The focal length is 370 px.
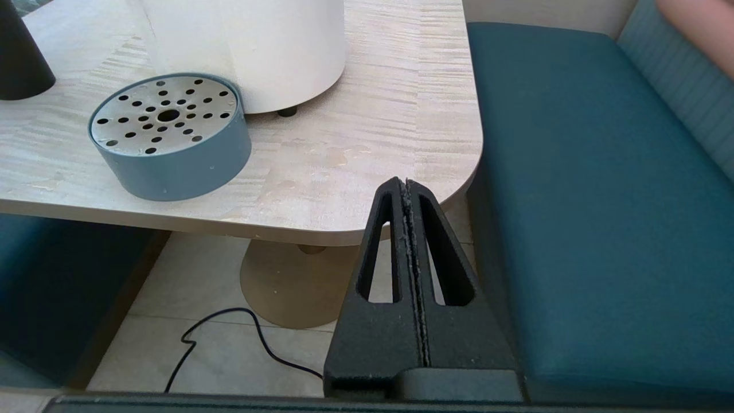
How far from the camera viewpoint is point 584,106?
2.753 feet

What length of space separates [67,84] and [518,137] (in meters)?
0.745

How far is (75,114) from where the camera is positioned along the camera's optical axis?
38.2 centimetres

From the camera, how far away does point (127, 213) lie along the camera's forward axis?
29.1cm

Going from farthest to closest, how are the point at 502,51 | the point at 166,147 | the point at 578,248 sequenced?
the point at 502,51 > the point at 578,248 > the point at 166,147

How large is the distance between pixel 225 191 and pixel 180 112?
3.08 inches

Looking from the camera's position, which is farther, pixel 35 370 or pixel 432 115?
pixel 35 370

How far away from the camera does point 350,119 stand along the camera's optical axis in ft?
1.199

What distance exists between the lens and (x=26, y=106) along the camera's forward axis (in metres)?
0.394

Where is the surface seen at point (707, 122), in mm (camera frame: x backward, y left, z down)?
(-794, -736, -186)

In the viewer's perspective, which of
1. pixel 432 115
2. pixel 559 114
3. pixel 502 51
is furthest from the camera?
pixel 502 51

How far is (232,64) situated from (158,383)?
0.863 m

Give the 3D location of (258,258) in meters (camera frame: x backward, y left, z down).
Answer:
(-1.124, 0.334, 0.153)

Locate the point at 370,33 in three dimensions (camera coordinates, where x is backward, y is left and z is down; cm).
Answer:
(-50.5, -0.2, -23.9)

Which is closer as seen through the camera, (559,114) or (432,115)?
(432,115)

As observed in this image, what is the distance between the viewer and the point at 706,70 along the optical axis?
80.7 centimetres

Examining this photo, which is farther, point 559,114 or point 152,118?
point 559,114

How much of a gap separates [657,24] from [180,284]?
4.818 feet

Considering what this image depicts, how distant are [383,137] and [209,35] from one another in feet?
0.561

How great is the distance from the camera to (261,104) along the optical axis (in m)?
0.360

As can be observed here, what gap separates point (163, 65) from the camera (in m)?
0.347

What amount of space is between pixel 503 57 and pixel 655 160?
0.458m

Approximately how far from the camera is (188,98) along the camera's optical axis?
32.5cm
